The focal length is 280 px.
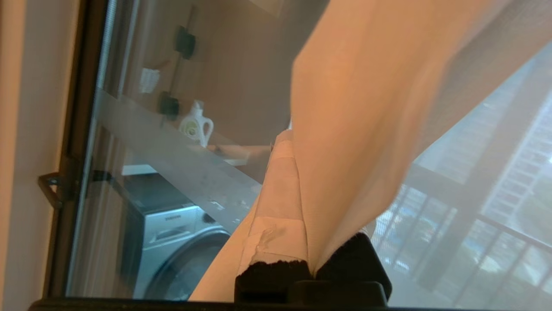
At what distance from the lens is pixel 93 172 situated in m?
0.656

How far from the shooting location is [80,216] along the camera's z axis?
67.9 cm

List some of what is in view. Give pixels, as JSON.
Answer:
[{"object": "fabric", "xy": [345, 108]}]
